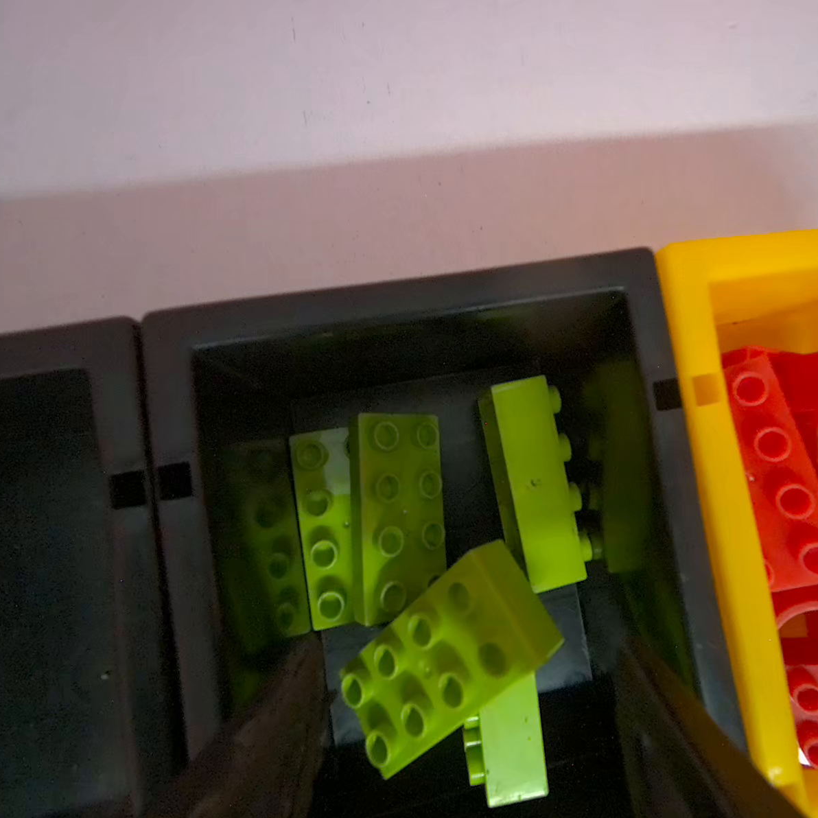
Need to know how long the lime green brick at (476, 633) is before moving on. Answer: 6.3 cm end to end.
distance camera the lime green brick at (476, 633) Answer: About 12.7 cm.
